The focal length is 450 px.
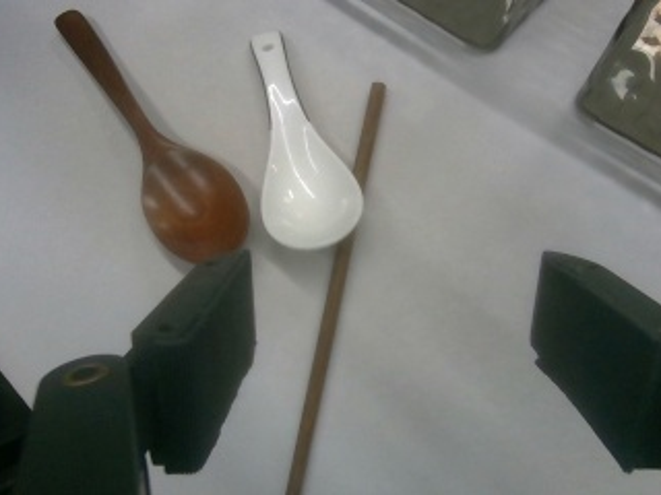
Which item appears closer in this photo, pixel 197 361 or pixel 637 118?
pixel 197 361

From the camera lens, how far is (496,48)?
0.226 metres

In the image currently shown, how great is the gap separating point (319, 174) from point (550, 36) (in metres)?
0.145

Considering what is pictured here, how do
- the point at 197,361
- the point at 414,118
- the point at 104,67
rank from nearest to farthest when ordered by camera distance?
the point at 197,361 → the point at 414,118 → the point at 104,67

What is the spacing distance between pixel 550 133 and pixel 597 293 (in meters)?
0.155

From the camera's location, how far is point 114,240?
0.686 feet

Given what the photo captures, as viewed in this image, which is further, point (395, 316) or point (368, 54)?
point (368, 54)

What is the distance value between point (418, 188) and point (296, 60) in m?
0.096

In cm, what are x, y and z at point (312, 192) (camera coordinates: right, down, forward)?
(-0.7, -2.3, 19.2)

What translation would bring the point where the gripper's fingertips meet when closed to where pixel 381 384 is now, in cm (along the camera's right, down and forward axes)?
(0.6, 4.8, 6.5)

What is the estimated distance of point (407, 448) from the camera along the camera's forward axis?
0.168 m

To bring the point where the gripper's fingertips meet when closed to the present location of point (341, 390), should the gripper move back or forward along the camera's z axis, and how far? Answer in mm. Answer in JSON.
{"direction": "forward", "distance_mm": 65}

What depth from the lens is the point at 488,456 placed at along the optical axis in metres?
0.164

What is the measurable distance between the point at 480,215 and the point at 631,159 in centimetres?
7.6

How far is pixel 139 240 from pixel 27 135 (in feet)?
0.294

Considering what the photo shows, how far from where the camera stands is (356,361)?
0.592 feet

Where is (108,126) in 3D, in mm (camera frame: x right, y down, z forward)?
(-112, -61, 231)

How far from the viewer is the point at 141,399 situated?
6.7cm

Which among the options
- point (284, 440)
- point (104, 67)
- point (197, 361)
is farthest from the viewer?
point (104, 67)

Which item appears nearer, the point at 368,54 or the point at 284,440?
the point at 284,440

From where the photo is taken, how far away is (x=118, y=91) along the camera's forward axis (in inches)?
9.13

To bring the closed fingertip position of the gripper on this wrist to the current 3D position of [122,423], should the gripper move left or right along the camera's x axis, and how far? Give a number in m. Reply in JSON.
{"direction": "left", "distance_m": 0.040}

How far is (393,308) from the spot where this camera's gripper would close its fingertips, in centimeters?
7.8

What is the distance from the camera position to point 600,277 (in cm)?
8.3

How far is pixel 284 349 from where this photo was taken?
18.5cm

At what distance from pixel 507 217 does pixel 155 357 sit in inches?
6.60

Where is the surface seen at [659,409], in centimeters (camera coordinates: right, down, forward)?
(5.0, 2.5, 6.5)
